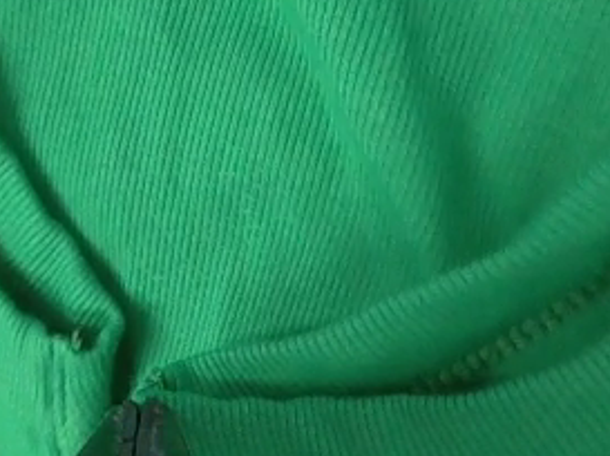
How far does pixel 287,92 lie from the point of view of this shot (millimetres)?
about 155 mm

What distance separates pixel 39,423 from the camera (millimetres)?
about 172 mm

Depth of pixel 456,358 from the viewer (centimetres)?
about 15.0 cm

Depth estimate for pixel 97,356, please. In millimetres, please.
about 165 mm

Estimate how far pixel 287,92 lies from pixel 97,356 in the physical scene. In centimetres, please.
about 6.1 cm

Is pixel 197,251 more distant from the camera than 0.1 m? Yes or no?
yes

